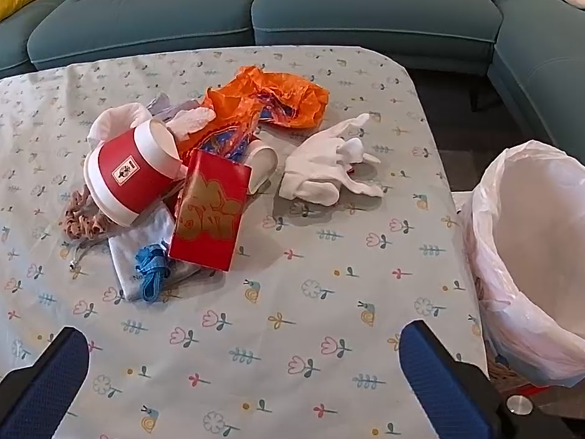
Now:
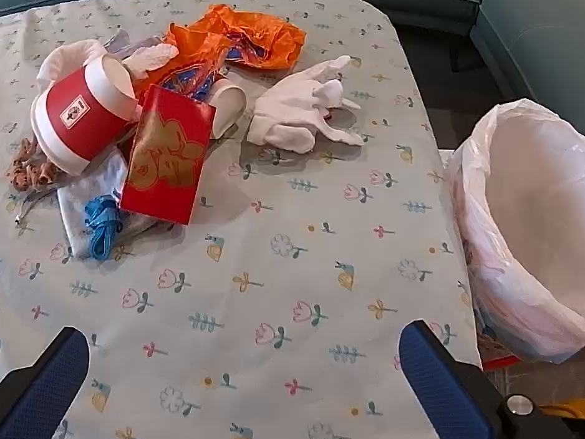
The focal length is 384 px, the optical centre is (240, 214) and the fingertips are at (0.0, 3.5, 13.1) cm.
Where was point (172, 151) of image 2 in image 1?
[214, 207]
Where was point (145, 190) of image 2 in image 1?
[190, 241]
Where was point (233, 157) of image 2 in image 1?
[267, 210]
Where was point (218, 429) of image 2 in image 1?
out of view
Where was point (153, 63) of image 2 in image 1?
[193, 126]
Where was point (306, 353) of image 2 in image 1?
[332, 382]
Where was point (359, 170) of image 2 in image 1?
[379, 219]
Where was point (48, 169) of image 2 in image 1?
[100, 220]
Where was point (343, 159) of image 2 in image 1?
[365, 209]
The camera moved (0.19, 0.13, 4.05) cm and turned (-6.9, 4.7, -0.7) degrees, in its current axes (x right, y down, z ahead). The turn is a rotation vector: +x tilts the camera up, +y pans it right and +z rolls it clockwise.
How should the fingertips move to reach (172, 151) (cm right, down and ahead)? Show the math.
Match in image 1: (214, 207)
Lens distortion: too large to triangulate
Estimated depth ≈ 26.8 cm
Right of the camera ≈ -4.9 cm
Down from the camera ≈ -4.5 cm
Offset = (right, down, depth) − fingertips = (-4.9, -4.5, 26.8) − (0.0, 3.5, 13.1) = (-4.9, -8.0, 13.7) cm
Would the fingertips close on that exact spot? no
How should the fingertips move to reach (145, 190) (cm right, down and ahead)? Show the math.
Match in image 1: (190, 241)
Lens distortion: too large to triangulate
Estimated depth ≈ 26.4 cm
Right of the camera ≈ -6.7 cm
Down from the camera ≈ -1.7 cm
Offset = (right, down, depth) − fingertips = (-6.7, -1.7, 26.4) − (0.0, 3.5, 13.1) = (-6.7, -5.2, 13.3) cm
Would the fingertips close on that exact spot? no
